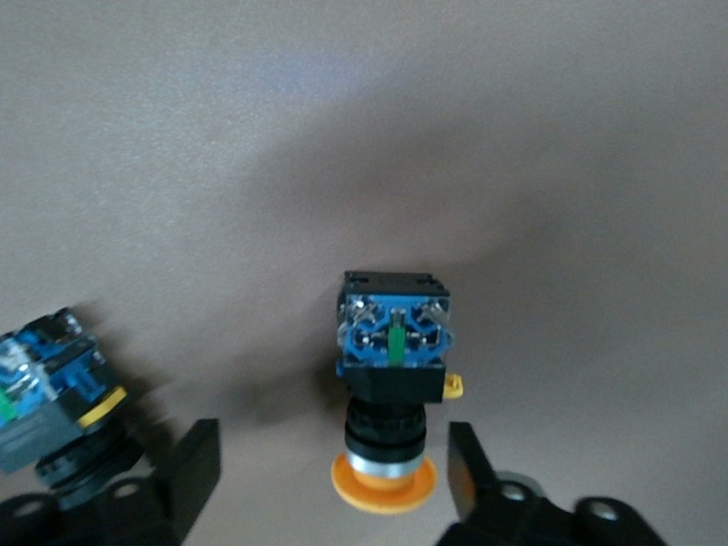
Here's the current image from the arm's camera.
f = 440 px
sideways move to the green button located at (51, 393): 0.094 meters left
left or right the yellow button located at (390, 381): Right
